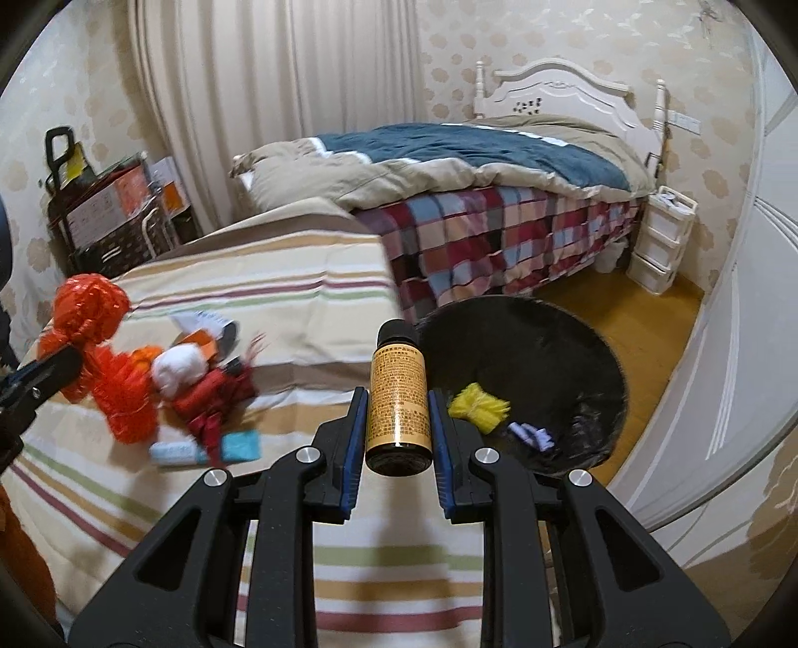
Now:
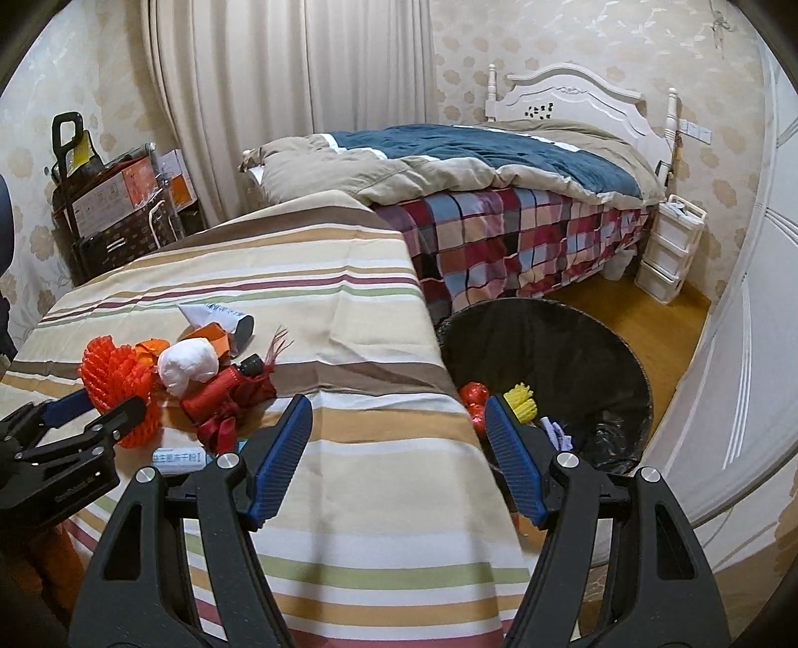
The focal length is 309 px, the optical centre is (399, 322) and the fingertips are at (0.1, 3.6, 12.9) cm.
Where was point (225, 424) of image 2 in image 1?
[211, 420]
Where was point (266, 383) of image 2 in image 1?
[246, 383]
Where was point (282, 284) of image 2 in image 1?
[265, 290]
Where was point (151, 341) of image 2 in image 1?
[147, 347]
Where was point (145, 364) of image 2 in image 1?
[141, 369]
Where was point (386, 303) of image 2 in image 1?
[359, 306]
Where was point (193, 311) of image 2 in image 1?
[184, 318]
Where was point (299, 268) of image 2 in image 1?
[281, 275]
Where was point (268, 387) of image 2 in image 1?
[248, 386]
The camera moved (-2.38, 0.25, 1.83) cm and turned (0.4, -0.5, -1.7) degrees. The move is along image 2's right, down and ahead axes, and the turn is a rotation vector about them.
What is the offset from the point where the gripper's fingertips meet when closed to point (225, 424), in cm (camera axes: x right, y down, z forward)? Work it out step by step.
Match in image 1: (211, 420)
Lens distortion: too large to triangulate
Depth by eye ≈ 15.7 cm
Right of the camera ≈ -10.5 cm
Down from the camera ≈ 6.2 cm
From the fingertips = (right, down, depth) - fingertips = (-10.5, 6.2, 15.7) - (0.1, 3.6, 12.9) = (-10.6, 2.6, 2.8) cm
Would the fingertips close on that exact spot? no
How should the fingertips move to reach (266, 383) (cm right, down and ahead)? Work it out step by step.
Match in image 1: (246, 383)
Lens distortion: too large to triangulate
Depth by eye ≈ 19.3 cm
Right of the camera ≈ -9.0 cm
Down from the camera ≈ 4.2 cm
From the fingertips = (right, down, depth) - fingertips = (-9.0, 4.2, 19.3) - (0.1, 3.6, 12.9) = (-9.1, 0.6, 6.4) cm
Would the fingertips close on that exact spot? no
